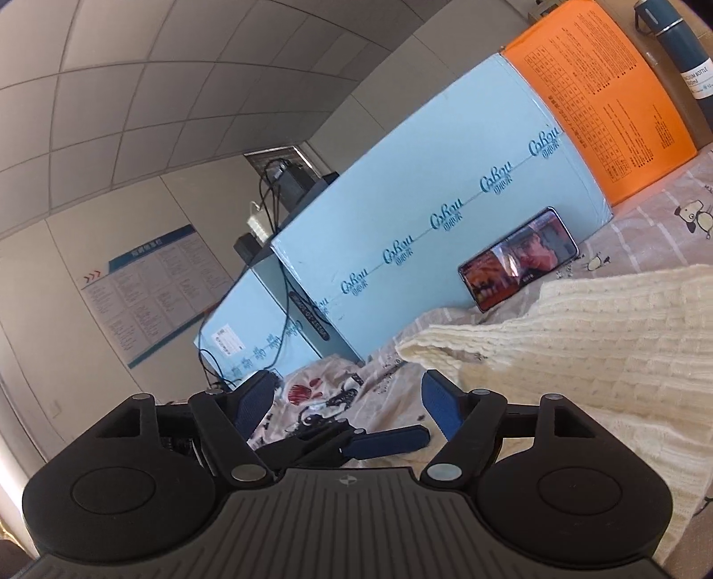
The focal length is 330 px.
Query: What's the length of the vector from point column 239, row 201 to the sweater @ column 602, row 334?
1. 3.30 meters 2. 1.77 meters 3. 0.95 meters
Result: 1
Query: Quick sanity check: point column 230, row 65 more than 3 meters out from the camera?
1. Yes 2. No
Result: 2
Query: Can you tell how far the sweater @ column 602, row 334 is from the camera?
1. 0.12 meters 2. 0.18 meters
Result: 2
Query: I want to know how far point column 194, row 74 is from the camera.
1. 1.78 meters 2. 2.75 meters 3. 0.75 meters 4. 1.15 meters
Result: 1
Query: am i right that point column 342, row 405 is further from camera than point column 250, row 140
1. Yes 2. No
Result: 2
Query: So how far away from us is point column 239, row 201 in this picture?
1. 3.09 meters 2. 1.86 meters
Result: 1
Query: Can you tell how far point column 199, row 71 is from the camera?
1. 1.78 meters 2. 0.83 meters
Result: 1
